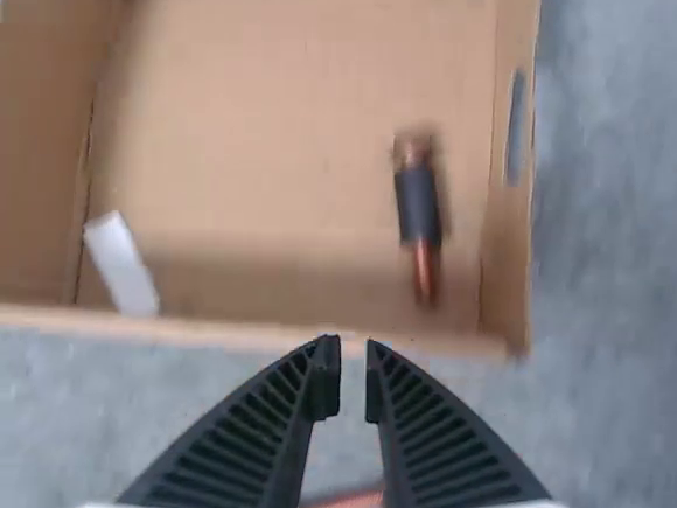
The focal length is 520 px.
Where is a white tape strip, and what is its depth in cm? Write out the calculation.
Pixel: (120, 264)
Endpoints: (101, 279), (142, 259)
Span in pixels = √((142 - 101)² + (279 - 259)²) = 46 px
Real span ≈ 2.0 cm
Distance = focal length × real span / span in pixels = 520 × 2.0 / 46 = 22.6 cm
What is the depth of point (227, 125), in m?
0.244
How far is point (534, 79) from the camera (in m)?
0.177
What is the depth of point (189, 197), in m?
0.240
